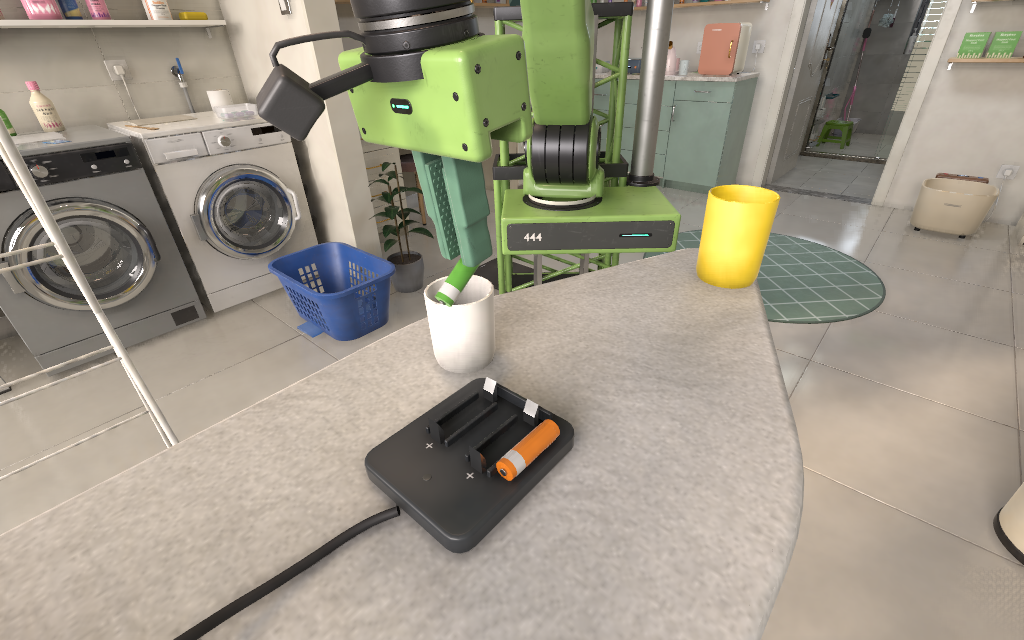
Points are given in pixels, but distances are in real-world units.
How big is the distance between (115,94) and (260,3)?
32.39 inches

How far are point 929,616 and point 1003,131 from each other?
3.32 meters

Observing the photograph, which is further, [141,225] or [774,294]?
[774,294]

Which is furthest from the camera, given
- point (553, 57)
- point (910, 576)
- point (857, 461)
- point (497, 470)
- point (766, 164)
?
point (766, 164)

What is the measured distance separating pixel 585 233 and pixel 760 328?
0.51 meters

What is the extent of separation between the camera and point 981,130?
9.609 ft

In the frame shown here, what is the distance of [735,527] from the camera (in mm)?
278

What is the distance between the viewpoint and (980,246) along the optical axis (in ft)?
9.01

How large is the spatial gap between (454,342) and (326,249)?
2.20 metres

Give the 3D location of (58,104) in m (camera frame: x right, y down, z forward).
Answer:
(-2.023, -0.961, 2.080)

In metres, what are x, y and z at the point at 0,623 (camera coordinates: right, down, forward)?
(-0.268, 0.159, 0.244)

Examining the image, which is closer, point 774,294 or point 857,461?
point 857,461

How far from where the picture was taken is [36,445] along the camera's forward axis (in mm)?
1582

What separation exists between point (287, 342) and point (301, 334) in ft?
0.25

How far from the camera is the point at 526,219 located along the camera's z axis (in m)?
0.92

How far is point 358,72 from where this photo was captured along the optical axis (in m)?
0.24

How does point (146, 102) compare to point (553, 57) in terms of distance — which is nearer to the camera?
point (553, 57)

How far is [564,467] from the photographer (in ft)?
1.05

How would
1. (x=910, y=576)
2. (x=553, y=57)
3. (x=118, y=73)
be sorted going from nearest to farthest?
(x=553, y=57) < (x=910, y=576) < (x=118, y=73)

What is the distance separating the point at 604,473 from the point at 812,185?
451.8 centimetres

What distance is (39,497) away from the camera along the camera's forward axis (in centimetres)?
139.5

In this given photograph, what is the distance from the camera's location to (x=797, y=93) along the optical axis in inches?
144.10

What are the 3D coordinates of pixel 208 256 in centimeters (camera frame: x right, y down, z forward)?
(-143.2, -30.0, 219.9)
